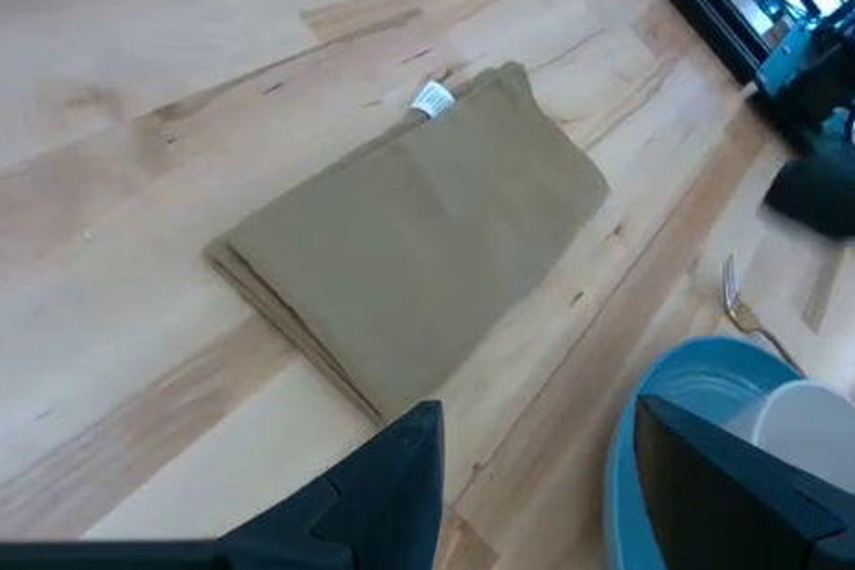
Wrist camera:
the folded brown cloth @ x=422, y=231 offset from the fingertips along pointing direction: 21.3 cm
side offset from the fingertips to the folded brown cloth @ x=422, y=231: 4.1 cm to the left
